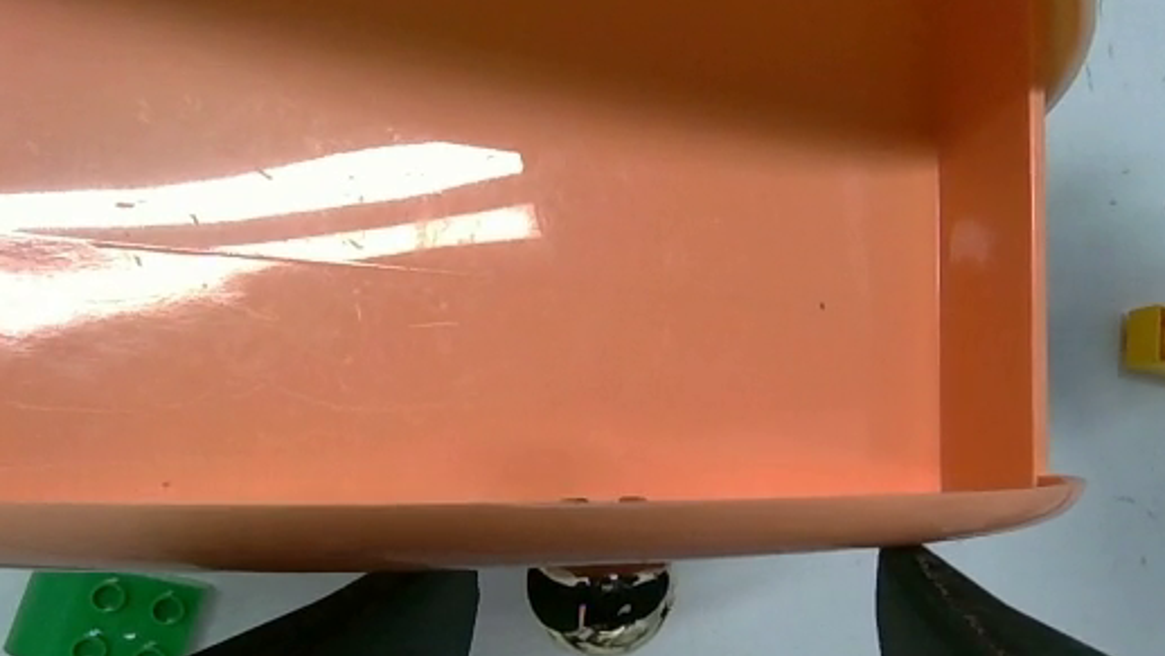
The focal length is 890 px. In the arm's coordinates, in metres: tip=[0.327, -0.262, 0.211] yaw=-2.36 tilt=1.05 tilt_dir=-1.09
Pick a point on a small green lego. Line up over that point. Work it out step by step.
Small green lego: at (98, 625)
Going straight down, the gripper lands at: (628, 552)
Offset right in the image ≈ -0.104 m
Offset up in the image ≈ -0.024 m
Image right, in the arm's axes = (cos(yaw), sin(yaw)) = (cos(-2.36), sin(-2.36)) = (-0.710, -0.704)
Image up, in the arm's axes = (-sin(yaw), cos(yaw)) = (0.704, -0.710)
Move = offset right × image right + offset up × image up = -0.104 × (-0.710, -0.704) + (-0.024) × (0.704, -0.710) = (0.057, 0.090) m
Goal = tip + move = (0.327, -0.262) + (0.057, 0.090) = (0.384, -0.172) m
Distance to move = √(0.057² + 0.090²) = 0.107 m
Lined up before the move (within 0.02 m)? 0.107 ≥ 0.02, so no
